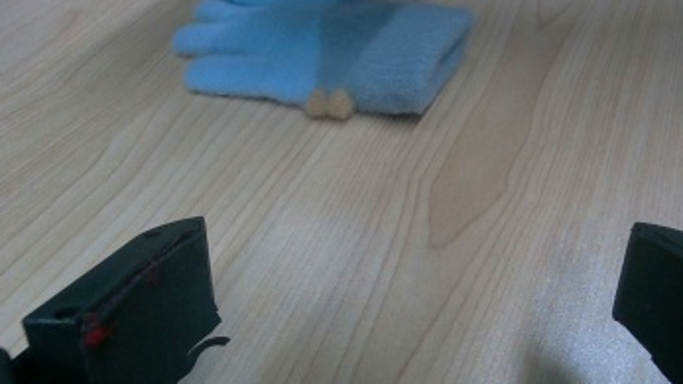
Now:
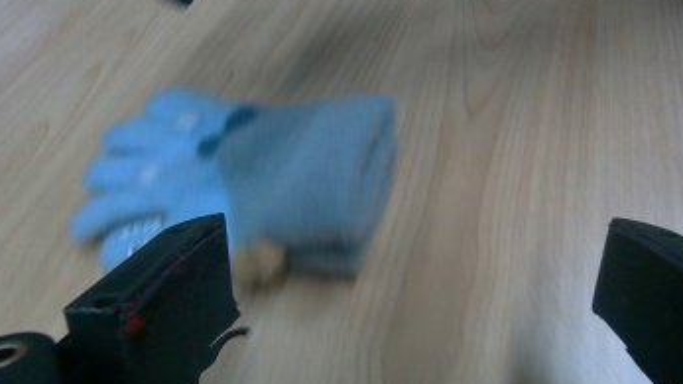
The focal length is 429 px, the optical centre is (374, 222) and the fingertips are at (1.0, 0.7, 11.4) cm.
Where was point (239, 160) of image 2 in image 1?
[334, 28]
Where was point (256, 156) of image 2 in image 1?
[349, 30]
